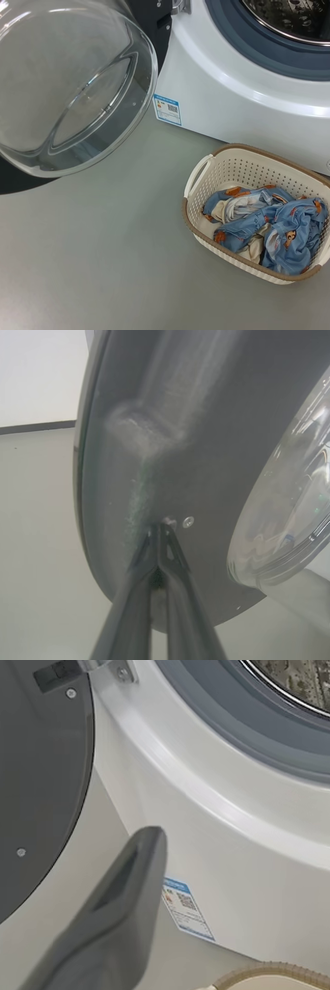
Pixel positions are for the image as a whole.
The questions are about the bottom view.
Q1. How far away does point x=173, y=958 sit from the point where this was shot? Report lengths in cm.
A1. About 69.3 centimeters

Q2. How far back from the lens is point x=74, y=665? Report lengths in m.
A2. About 0.433 meters

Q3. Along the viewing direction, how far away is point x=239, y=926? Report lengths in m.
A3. About 0.588 meters

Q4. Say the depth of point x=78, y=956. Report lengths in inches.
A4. About 3.1 inches

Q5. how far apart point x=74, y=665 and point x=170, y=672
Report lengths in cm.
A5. About 8.0 centimeters

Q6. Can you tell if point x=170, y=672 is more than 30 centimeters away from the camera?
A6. Yes

